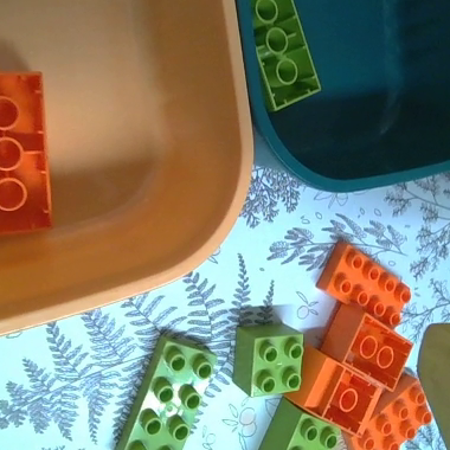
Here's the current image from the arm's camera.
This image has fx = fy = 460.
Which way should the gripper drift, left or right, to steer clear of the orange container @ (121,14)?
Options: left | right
right
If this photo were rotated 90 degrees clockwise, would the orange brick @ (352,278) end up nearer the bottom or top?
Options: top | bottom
bottom
